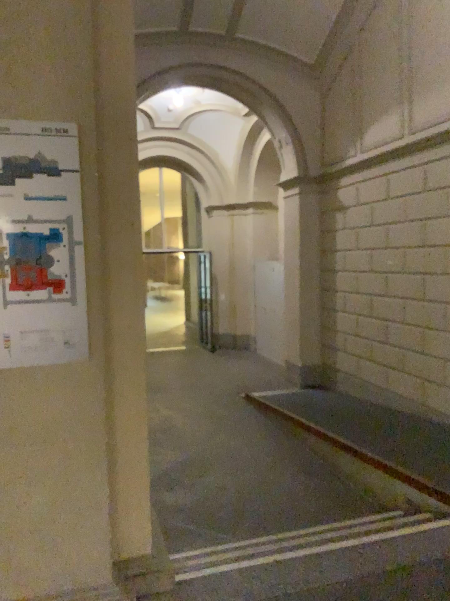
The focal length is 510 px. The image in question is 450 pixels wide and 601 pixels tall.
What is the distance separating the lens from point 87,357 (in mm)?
1960

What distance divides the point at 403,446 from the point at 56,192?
3.70 m

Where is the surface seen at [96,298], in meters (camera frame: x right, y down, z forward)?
(-0.51, 0.00, 1.99)

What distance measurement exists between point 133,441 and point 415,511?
85.9 inches

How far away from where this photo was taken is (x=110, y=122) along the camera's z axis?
2074mm

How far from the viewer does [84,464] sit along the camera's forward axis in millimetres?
1998

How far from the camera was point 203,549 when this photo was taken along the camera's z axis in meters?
2.80

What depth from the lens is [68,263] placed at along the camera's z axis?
192cm

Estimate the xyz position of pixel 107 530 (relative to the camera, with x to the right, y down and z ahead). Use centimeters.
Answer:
(-48, 94, 206)

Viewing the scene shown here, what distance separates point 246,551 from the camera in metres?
2.80

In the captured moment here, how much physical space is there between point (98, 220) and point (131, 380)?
68 cm

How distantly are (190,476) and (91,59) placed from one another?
372cm

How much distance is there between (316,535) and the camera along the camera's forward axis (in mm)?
3051

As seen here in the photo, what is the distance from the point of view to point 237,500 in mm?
4125

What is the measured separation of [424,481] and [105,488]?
239cm

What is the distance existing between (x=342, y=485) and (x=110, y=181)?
3.35 metres

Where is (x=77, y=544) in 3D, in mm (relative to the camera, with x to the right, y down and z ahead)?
(-591, 977, 2016)

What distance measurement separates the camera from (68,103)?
6.18 feet
